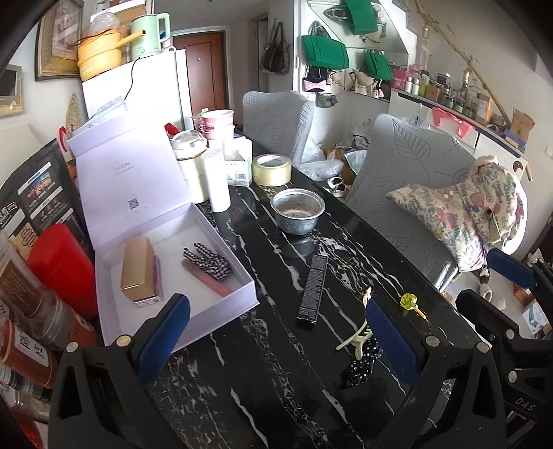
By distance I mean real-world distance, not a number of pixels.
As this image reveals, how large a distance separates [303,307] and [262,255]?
0.13m

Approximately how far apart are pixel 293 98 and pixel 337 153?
4.584 feet

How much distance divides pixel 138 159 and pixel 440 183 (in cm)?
69.5

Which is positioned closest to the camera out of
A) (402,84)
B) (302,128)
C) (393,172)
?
(393,172)

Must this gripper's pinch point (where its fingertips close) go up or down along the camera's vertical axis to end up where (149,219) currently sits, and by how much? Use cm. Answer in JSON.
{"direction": "up", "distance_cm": 6.2}

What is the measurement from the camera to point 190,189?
1.425ft

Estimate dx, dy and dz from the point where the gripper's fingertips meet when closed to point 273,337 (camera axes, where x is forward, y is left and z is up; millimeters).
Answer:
(130, 2, -104)

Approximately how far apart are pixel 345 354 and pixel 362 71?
2.60 m

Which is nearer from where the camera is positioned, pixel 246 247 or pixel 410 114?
pixel 246 247

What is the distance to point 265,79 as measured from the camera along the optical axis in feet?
7.61

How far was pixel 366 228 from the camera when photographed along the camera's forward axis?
0.42 metres

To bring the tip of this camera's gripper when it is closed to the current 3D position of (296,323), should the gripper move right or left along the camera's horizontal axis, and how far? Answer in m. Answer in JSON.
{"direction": "right", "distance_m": 0.030}

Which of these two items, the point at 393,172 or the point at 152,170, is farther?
the point at 393,172

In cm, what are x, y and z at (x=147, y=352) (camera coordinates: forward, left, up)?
(6.1, 4.9, -4.5)

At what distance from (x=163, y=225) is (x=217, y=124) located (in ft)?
0.95

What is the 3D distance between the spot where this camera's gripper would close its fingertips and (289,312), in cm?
17.6

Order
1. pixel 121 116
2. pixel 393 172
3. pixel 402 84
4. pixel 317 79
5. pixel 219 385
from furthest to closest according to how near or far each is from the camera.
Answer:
pixel 317 79
pixel 402 84
pixel 393 172
pixel 121 116
pixel 219 385

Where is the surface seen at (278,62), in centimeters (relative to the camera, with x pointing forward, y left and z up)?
(162.3, -2.8, 172.5)

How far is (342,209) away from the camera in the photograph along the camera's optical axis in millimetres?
465

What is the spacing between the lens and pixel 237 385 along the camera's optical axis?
21.0 cm

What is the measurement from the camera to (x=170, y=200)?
0.36 metres

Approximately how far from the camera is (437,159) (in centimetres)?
40.8

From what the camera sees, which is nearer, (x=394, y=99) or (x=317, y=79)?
(x=394, y=99)

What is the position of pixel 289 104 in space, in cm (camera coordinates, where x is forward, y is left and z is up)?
(66.4, -5.0, 47.0)

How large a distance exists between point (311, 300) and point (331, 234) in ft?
0.54

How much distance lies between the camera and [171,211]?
366 mm

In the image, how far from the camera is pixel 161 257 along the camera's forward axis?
0.35 meters
